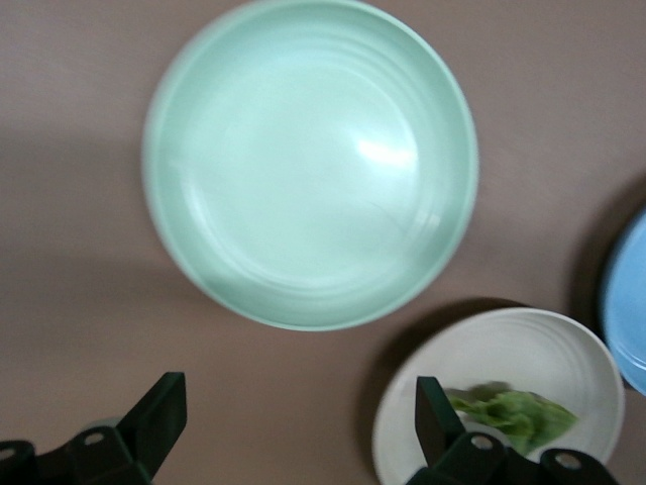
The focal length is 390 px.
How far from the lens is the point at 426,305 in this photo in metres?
0.289

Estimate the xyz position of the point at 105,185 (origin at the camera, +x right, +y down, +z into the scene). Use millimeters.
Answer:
(-139, -39, 246)

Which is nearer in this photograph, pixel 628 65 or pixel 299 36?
pixel 299 36

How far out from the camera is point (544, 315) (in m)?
0.277

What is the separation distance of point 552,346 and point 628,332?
0.063 meters

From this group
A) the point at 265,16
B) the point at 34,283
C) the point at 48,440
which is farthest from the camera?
the point at 48,440

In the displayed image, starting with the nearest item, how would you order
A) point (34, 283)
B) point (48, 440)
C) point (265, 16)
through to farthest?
point (265, 16), point (34, 283), point (48, 440)

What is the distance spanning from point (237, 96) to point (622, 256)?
0.918ft

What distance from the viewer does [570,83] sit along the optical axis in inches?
10.39

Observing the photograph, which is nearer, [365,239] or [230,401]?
[365,239]

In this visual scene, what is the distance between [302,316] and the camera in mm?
260

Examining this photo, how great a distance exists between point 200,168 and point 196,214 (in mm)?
29

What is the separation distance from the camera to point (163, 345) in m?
0.273

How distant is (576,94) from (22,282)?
0.392m

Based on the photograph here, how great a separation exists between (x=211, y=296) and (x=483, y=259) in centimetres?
19.3

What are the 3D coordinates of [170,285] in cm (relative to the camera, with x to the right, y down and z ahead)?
(-10.6, 2.6, 26.4)

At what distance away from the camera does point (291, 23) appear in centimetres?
22.1

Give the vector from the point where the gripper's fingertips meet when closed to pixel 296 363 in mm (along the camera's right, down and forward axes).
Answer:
(-12, 23, 123)

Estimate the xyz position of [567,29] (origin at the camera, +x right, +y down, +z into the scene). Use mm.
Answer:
(159, -143, 256)

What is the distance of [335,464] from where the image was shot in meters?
0.311

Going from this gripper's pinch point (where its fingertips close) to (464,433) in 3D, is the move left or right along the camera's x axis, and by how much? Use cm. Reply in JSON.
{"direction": "right", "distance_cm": 4.9}

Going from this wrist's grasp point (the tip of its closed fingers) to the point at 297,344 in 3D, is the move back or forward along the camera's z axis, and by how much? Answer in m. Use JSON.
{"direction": "forward", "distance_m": 0.120}

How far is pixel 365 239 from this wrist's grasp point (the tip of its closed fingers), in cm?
12.7

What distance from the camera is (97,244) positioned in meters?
0.253

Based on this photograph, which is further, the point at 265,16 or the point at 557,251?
the point at 557,251

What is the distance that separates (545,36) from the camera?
0.255 meters

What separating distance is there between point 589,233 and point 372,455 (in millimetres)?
240
